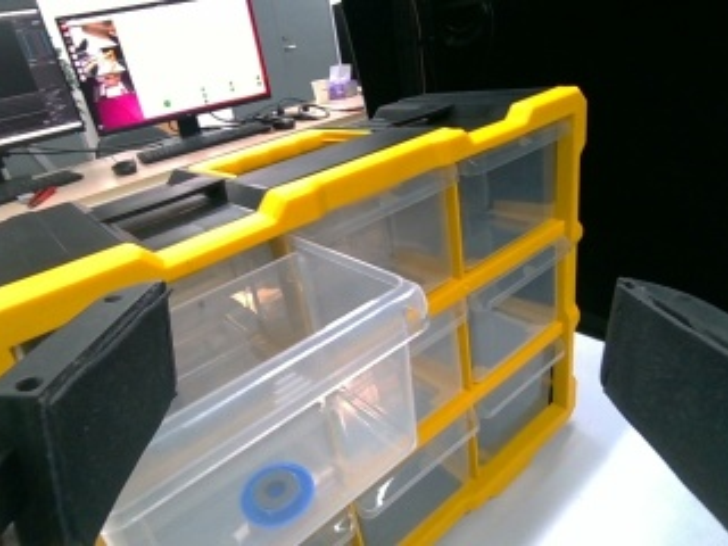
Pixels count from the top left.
Straight-line distance, the pulled-out drawer at column 308, row 376 to pixel column 71, row 237: 15.0 centimeters.
As for pixel column 274, row 319 and the pulled-out drawer at column 308, row 376, the farther away is pixel column 274, row 319.
The depth at pixel column 210, row 214 is 25.3 centimeters.
